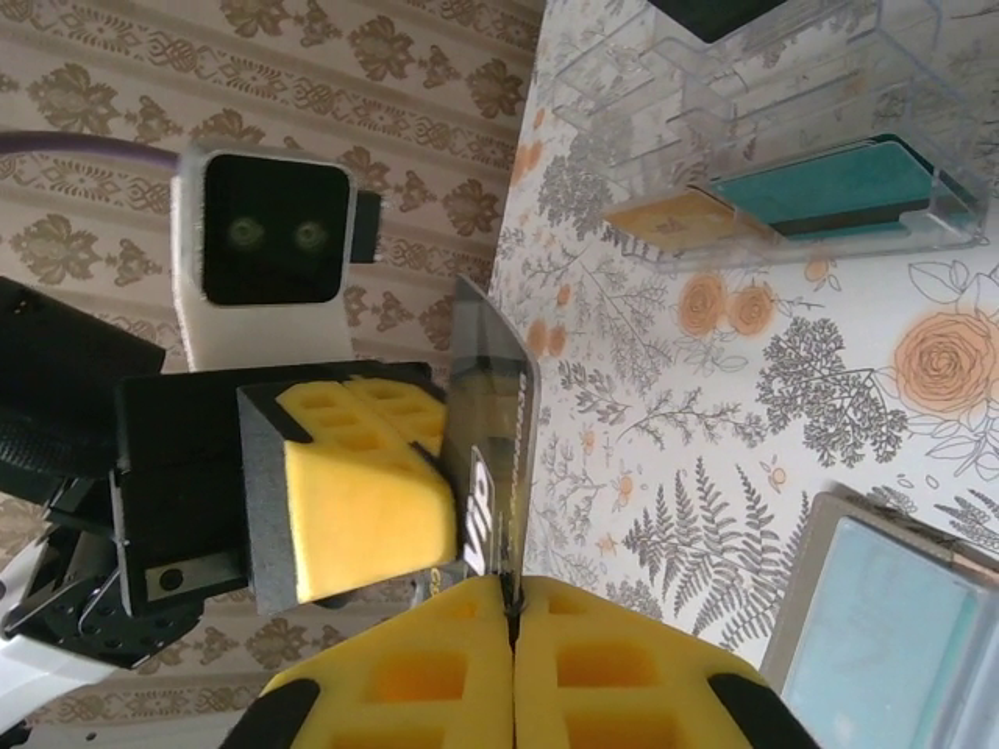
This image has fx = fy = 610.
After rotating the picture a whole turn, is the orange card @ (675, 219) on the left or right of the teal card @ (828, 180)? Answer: left
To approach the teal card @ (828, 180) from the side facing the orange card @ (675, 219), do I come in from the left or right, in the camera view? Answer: left
